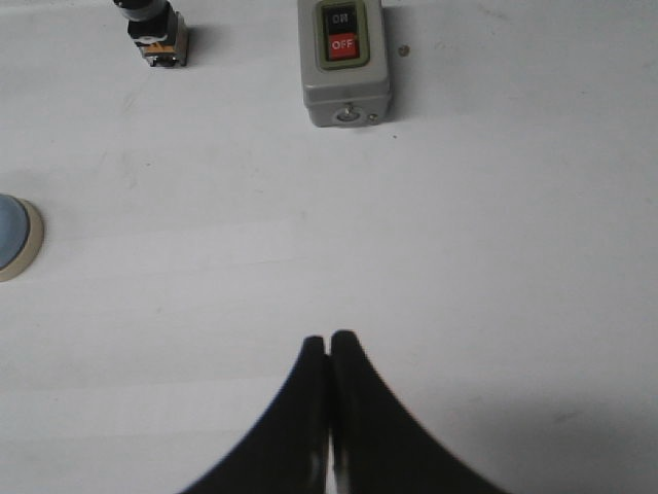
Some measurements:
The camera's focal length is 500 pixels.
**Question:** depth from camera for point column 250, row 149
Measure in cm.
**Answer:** Approximately 37.4 centimetres.

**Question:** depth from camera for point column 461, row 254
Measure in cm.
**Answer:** Approximately 33.6 centimetres.

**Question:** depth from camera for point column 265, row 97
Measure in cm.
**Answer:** Approximately 38.8 centimetres.

